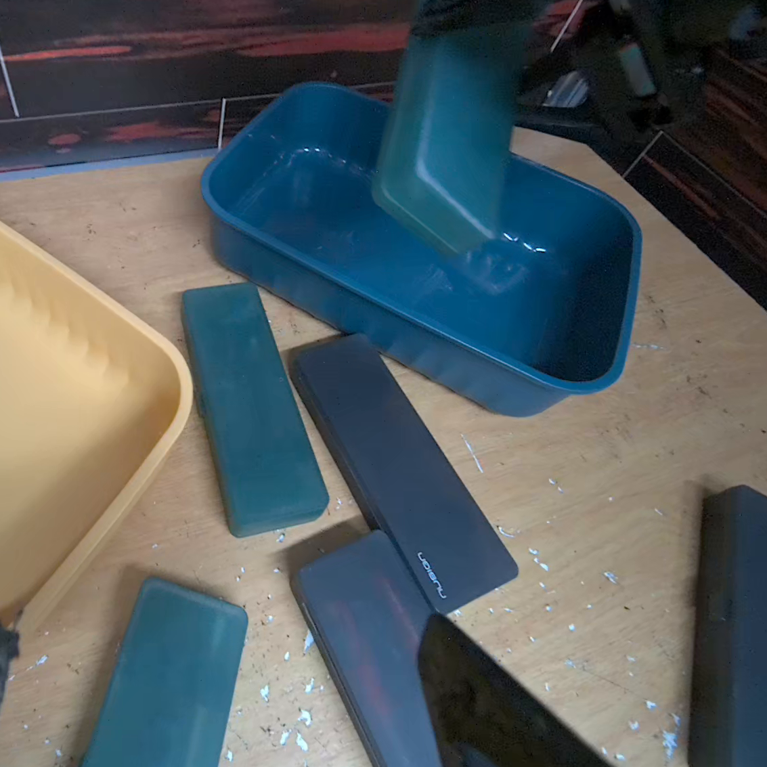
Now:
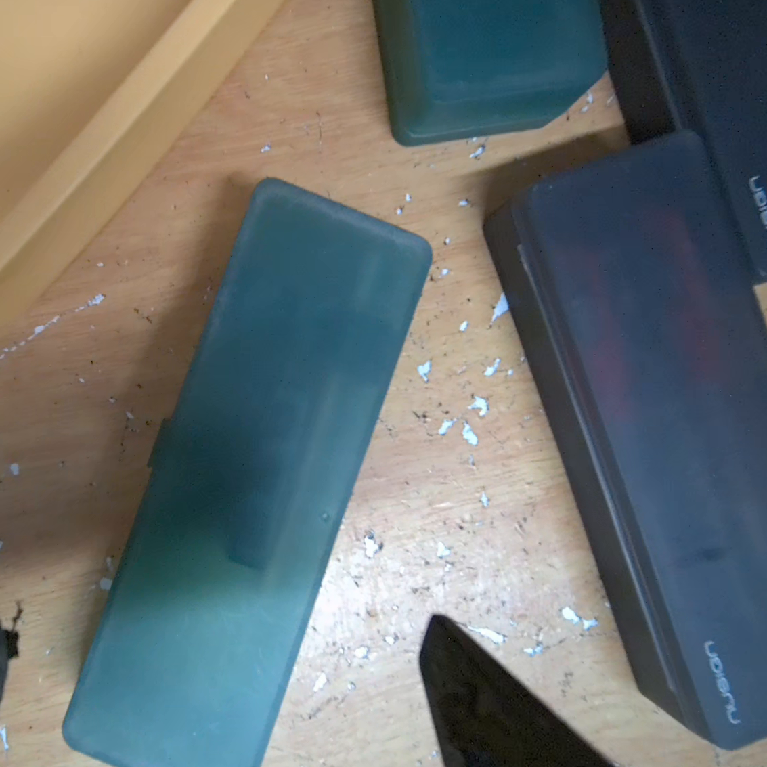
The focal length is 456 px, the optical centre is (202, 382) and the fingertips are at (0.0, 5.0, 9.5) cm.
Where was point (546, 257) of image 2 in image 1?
[316, 612]
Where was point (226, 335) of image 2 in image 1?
[124, 685]
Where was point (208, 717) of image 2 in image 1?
out of view
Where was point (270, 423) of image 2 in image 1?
[154, 751]
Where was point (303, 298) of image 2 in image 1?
[174, 654]
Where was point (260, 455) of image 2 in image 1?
out of view
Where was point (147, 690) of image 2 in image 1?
out of view
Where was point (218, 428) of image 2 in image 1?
[119, 759]
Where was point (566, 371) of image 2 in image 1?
[344, 687]
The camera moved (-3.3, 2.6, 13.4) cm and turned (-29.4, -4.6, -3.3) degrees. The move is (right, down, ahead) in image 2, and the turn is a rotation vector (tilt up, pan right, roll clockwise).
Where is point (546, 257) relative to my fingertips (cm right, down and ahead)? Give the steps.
Same point in image 1: (316, 612)
Lens distortion: small
With the camera's turn undone = (316, 612) rotated by (29.4, 4.6, 3.3) degrees = (336, 369)
Disparity in x = 336 - 546 = -210 px
Pixels from centre = 336 - 202 = 134 px
Depth = (focal length * move right - pixels from centre * move ahead) / disparity = (456 * (-3.3) - 134 * 13.4) / (-210) = (-1504.8 - 1795.6) / (-210) = -3300.4 / (-210) = 15.7 cm
Right of the camera ~ 11.8 cm
Down from the camera ~ -4.1 cm
From the fingertips = (right, down, depth) - fingertips = (11.8, -4.1, 15.7) - (0.0, 5.0, 9.5) = (11.8, -9.1, 6.2) cm
Between the fingers? no
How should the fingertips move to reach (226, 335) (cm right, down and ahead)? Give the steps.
Same point in image 1: (124, 685)
Lens distortion: small, but non-square pixels can throw off triangulation
Estimated depth ~ 16.0 cm
Right of the camera ~ 0.8 cm
Down from the camera ~ -1.5 cm
From the fingertips = (right, down, depth) - fingertips = (0.8, -1.5, 16.0) - (0.0, 5.0, 9.5) = (0.8, -6.5, 6.5) cm
Between the fingers? no
